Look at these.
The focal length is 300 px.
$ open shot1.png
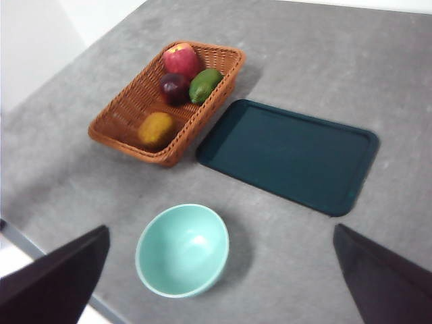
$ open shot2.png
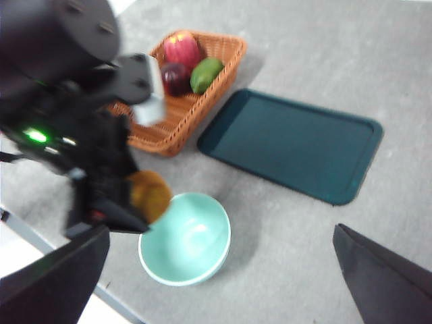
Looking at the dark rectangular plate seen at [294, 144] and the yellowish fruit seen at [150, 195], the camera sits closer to the yellowish fruit.
